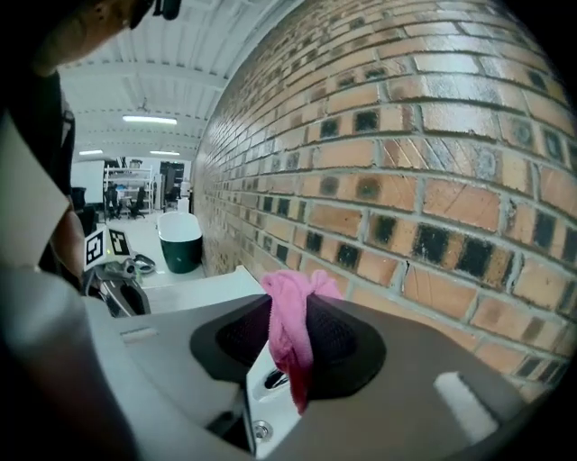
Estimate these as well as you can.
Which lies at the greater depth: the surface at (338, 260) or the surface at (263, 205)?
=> The surface at (263, 205) is more distant.
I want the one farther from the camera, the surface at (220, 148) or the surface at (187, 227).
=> I'd go with the surface at (187, 227).
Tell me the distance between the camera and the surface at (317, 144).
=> Looks like 25.8 cm.
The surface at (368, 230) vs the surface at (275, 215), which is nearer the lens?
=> The surface at (368, 230), I think.
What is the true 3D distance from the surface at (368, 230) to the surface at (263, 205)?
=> My estimate is 31.8 cm.
